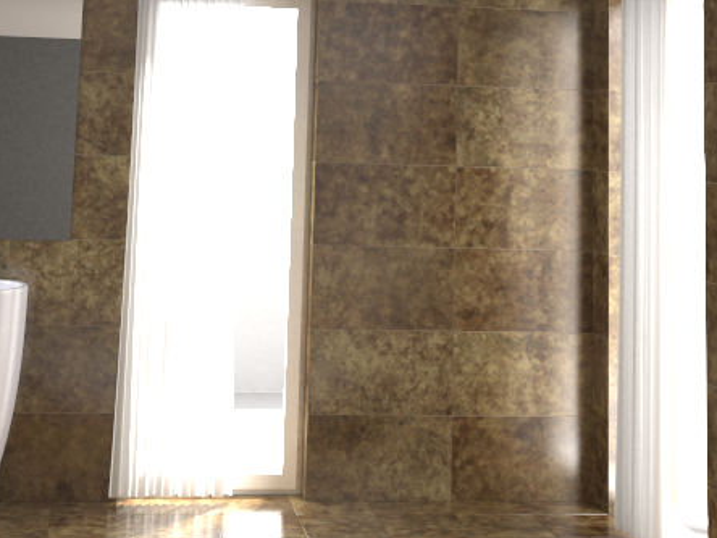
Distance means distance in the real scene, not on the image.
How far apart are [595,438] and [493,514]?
60cm

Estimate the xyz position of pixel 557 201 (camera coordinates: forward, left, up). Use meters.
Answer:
(6.44, -0.90, 0.31)

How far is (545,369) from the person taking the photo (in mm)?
6497

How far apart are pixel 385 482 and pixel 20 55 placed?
2.42 m

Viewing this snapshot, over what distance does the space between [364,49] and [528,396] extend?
168cm

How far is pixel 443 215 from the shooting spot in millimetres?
6351

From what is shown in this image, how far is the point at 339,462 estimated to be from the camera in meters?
6.38

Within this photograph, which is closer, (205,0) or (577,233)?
(205,0)

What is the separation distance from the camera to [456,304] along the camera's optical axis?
640 centimetres

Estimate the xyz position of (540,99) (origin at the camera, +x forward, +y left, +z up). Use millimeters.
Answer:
(6379, -826, 760)

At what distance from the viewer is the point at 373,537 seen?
589 centimetres

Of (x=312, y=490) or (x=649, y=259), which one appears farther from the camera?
(x=312, y=490)

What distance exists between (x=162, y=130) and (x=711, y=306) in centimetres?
238

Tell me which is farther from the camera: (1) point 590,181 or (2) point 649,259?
(1) point 590,181

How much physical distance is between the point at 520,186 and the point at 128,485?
2111mm

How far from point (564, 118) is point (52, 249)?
2.34m

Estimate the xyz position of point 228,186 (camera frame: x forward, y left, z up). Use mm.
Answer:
(6128, 562, 352)

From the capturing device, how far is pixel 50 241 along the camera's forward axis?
6.06 meters

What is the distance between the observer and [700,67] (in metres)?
6.12

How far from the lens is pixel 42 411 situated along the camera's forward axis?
613 cm

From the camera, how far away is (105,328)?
20.1 feet
